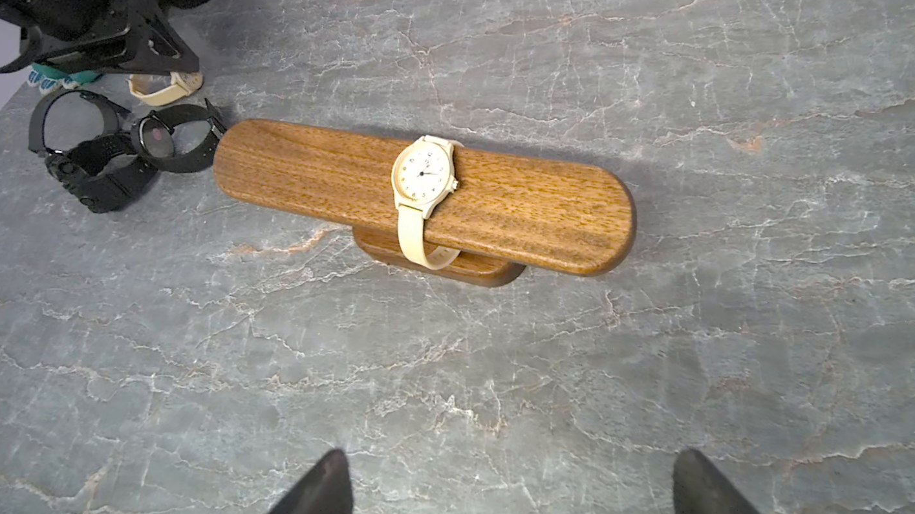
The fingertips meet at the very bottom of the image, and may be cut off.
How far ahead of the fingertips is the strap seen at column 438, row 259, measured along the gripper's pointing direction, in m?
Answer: about 0.150 m
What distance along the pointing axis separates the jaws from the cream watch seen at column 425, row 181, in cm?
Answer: about 14.0 cm
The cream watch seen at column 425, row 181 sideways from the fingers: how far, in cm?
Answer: left: 4.3 cm
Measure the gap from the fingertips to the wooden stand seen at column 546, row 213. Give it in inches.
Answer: about 4.9 in
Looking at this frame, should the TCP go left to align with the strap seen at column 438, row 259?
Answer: yes
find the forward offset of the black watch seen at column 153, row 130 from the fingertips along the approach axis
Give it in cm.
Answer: about 31.5 cm
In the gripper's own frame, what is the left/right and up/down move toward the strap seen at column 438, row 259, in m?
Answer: left: 0.041 m, down: 0.035 m
